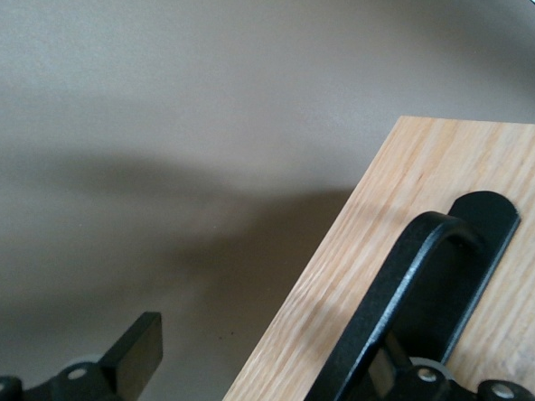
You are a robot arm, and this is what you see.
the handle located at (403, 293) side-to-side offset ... 53 mm right
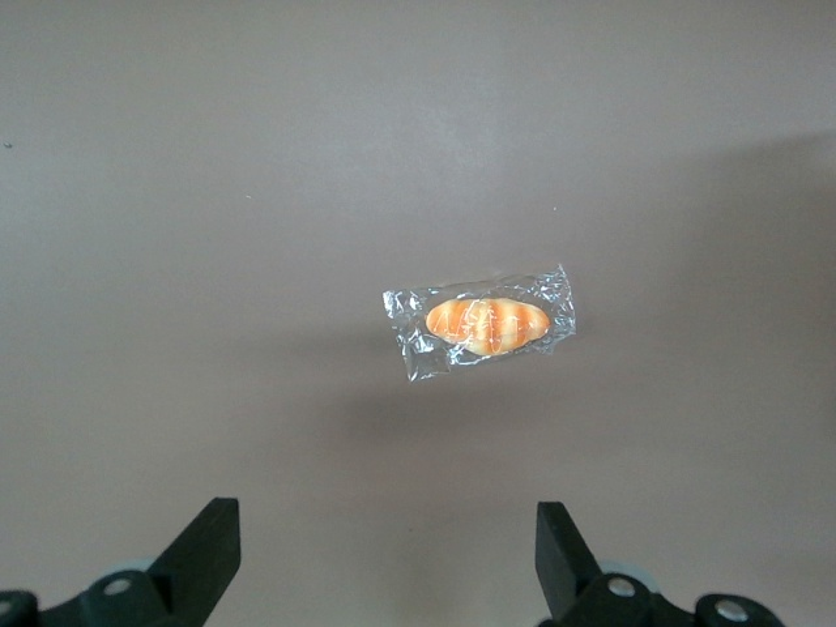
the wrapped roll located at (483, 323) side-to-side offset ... 82 mm right
